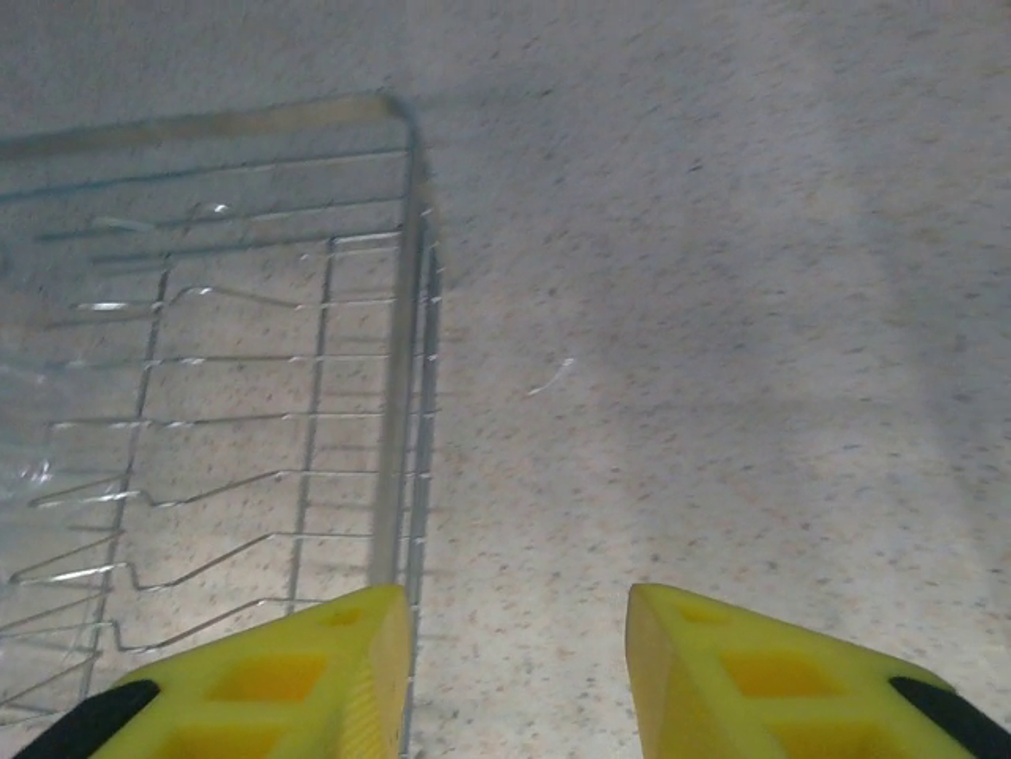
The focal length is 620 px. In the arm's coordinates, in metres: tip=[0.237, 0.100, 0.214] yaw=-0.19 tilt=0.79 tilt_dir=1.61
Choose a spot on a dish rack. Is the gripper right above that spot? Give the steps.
Dish rack: pixel (240, 261)
Spot straight below the gripper: (616, 589)
Offset right in the image ≈ -0.221 m
Offset up in the image ≈ 0.196 m
Image right, in the arm's axes = (cos(yaw), sin(yaw)) = (cos(-0.19), sin(-0.19)) = (0.982, -0.189)
Image up, in the arm's axes = (-sin(yaw), cos(yaw)) = (0.189, 0.982)
Move = offset right * image right + offset up * image up = -0.221 * (0.982, -0.189) + 0.196 * (0.189, 0.982) = (-0.180, 0.234) m
New position = tip + move = (0.237, 0.100) + (-0.180, 0.234) = (0.057, 0.334) m
Length of the move = sqrt((-0.180)^2 + 0.234^2) = 0.295 m
Lined up (within 0.02 m)? 0.295 >= 0.02, so no
